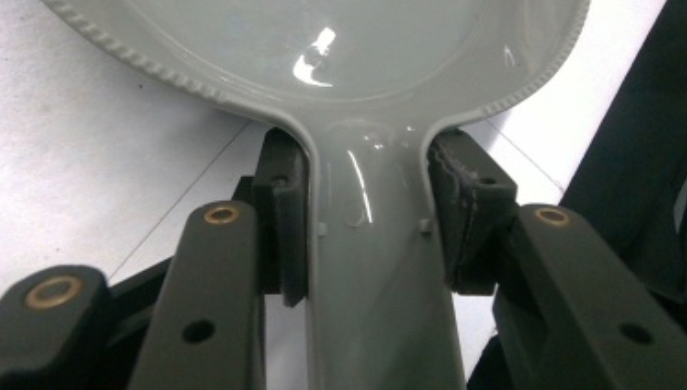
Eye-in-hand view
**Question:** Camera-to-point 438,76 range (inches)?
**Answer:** ~5 inches

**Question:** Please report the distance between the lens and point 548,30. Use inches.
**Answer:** ~5 inches

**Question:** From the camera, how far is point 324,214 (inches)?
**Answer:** ~4 inches

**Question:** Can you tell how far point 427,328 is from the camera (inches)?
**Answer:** ~3 inches

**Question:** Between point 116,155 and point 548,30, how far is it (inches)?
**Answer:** ~5 inches

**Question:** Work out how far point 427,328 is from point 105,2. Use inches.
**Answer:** ~4 inches

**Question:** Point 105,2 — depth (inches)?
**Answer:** ~4 inches

